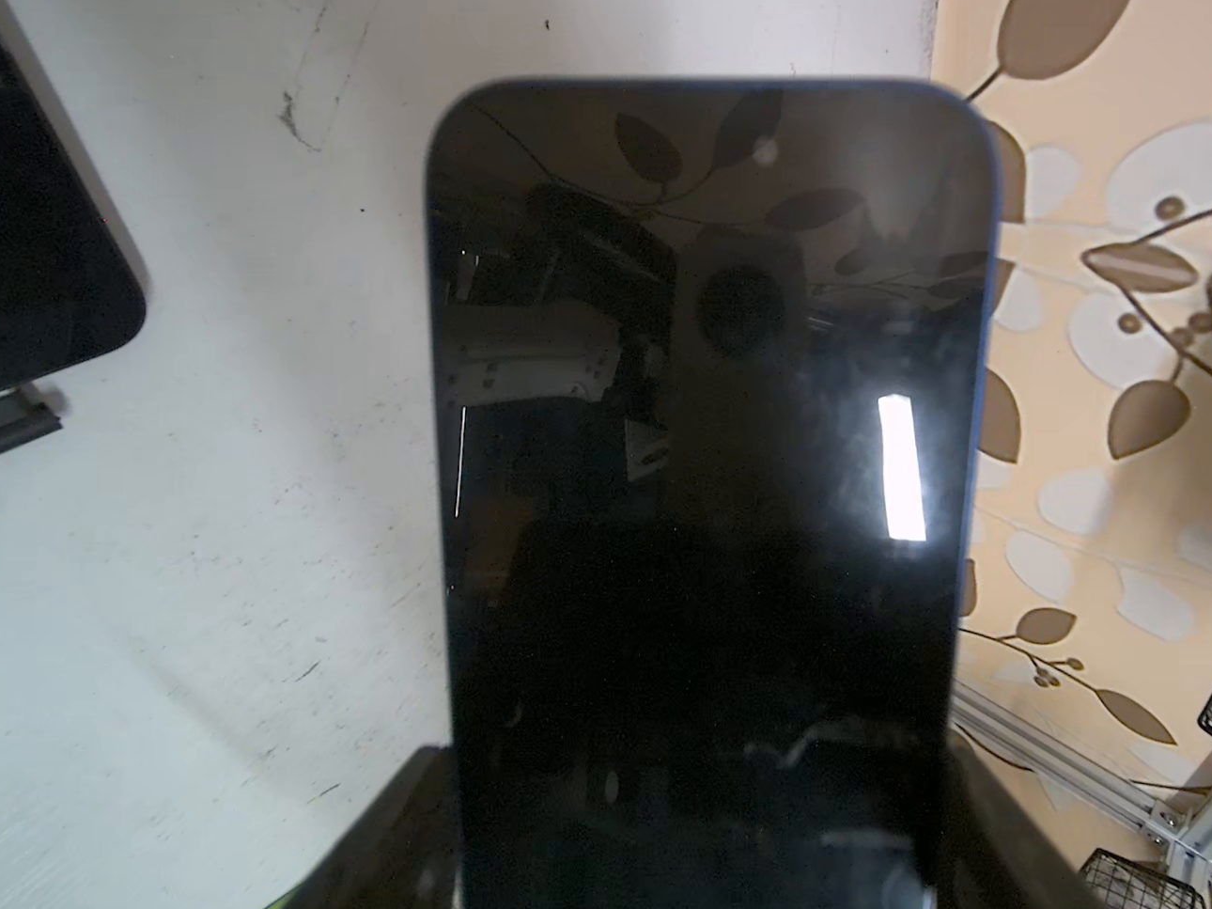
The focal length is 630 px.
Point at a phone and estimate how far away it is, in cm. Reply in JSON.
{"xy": [713, 269], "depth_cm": 7.8}
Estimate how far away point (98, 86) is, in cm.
14.6
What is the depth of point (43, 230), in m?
0.14
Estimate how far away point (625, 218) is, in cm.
7.7
